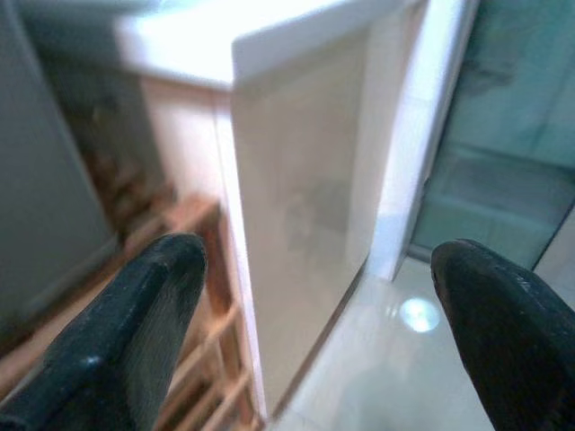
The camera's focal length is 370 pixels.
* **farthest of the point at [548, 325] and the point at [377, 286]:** the point at [377, 286]
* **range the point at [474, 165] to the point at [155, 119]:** 85.8 centimetres
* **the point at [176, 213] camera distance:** 35.5 centimetres
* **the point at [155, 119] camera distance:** 34.1 centimetres
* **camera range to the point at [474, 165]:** 94.8 centimetres
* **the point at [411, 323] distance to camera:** 96.5 centimetres
